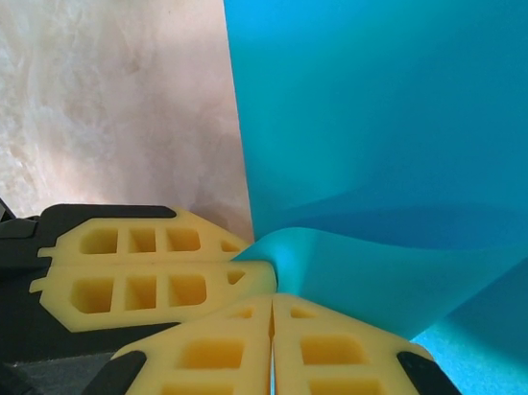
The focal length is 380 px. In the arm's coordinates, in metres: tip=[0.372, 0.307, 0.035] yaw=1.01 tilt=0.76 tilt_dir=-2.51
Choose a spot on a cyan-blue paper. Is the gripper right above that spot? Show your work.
Cyan-blue paper: at (404, 63)
Where the gripper would land: (297, 296)
Error right in the image ~ 0.020 m
Error up in the image ~ 0.060 m
Image right, in the arm's axes = (cos(yaw), sin(yaw)) = (cos(1.01), sin(1.01)) = (0.532, 0.847)
Image up, in the arm's axes = (-sin(yaw), cos(yaw)) = (-0.847, 0.532)
Move = error right * image right + error up * image up = 0.020 * (0.532, 0.847) + 0.060 * (-0.847, 0.532) = (-0.040, 0.049) m
Goal = tip + move = (0.372, 0.307) + (-0.040, 0.049) = (0.332, 0.356) m
Distance to move = sqrt((-0.040)**2 + 0.049**2) = 0.063 m
Lined up (within 0.02 m)? 0.063 >= 0.02, so no
